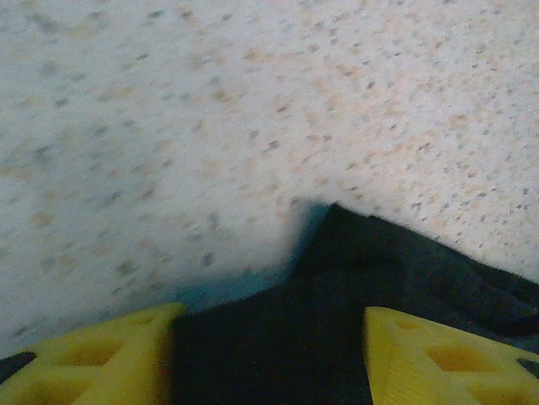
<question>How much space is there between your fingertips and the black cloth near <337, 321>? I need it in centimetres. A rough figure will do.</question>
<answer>2 centimeters.</answer>
